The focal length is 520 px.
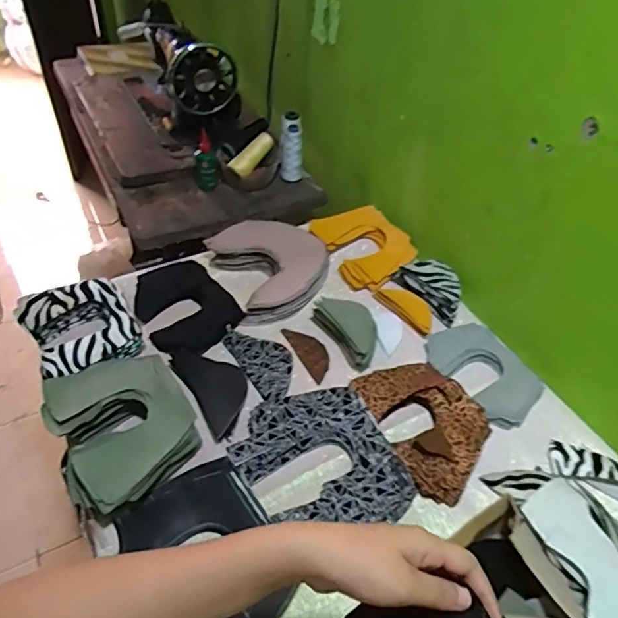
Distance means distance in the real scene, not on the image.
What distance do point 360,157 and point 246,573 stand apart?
0.782 metres

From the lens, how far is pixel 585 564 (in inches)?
19.33

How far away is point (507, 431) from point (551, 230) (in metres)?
0.263

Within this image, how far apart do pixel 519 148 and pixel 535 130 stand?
3.0cm

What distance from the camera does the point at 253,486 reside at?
2.001 ft

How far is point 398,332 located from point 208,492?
1.158 ft

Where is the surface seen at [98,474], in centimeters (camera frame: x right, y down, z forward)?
(-22.5, 17.7, 56.3)

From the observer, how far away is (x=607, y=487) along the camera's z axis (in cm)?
61.9

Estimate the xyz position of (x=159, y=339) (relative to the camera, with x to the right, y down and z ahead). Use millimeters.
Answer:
(-215, 44, 750)

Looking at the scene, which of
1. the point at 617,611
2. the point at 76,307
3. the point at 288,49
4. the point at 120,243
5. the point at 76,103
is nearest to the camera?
the point at 617,611

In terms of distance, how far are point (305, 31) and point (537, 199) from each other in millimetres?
605

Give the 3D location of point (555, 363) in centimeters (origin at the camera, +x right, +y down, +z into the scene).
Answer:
(33.2, 7.3, 70.5)

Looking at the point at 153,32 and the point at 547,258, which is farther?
the point at 153,32

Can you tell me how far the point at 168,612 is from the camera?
32.1 cm

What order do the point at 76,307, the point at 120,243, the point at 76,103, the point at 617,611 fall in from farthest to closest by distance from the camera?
the point at 120,243
the point at 76,103
the point at 76,307
the point at 617,611

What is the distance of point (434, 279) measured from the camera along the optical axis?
2.663ft

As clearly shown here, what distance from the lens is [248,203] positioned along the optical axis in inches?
39.36

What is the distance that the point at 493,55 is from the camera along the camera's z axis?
2.159 ft

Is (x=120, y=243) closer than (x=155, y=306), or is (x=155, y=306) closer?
(x=155, y=306)

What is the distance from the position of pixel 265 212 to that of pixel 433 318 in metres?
0.399

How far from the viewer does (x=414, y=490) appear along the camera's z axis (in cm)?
60.3

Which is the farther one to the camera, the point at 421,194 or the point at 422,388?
the point at 421,194

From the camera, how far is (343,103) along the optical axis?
979mm
